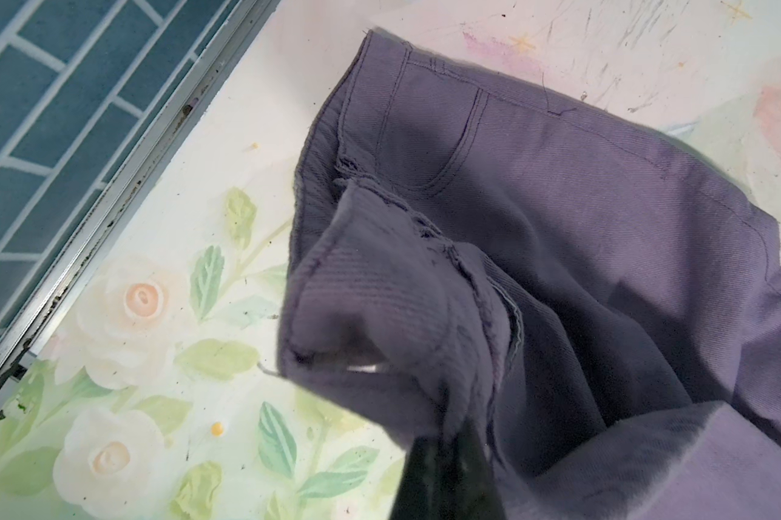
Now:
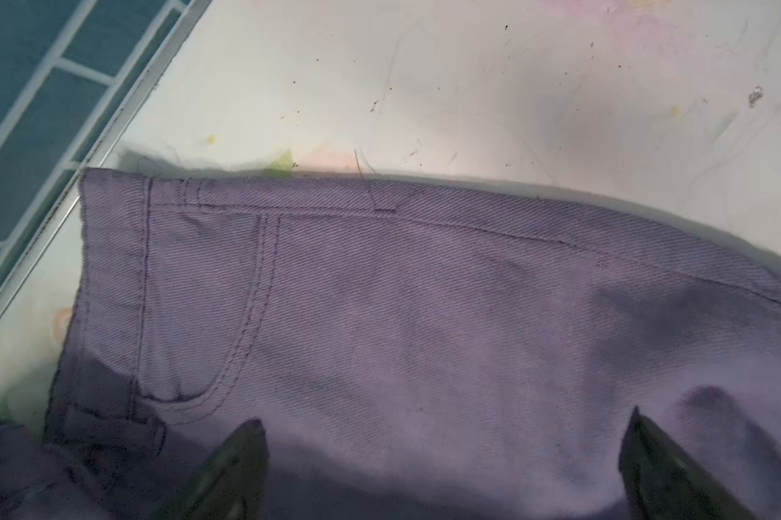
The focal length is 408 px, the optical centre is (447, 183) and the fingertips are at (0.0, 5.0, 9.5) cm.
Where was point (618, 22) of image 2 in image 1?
[510, 60]
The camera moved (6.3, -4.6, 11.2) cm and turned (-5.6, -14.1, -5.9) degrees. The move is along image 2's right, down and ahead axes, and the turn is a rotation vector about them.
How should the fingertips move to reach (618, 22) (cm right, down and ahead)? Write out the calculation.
Same point in image 1: (510, 60)
Lens distortion: small
Without the rotation = (510, 60) rotated by (5.6, 14.1, 5.9) degrees = (640, 17)
Shift in x = 640 - 618 = 22 px
Pixels from centre = 640 - 447 = 193 px
Depth = (focal length * move right - pixels from centre * move ahead) / shift = (408 * 6.3 - 193 * 11.2) / 22 = (2570.4 - 2161.6) / 22 = 408.8 / 22 = 18.6 cm
Right of the camera ~ 7.8 cm
Down from the camera ~ -6.9 cm
Offset = (right, down, depth) - fingertips = (7.8, -6.9, 18.6) - (0.0, 5.0, 9.5) = (7.8, -11.9, 9.1) cm
Would the fingertips close on that exact spot? no
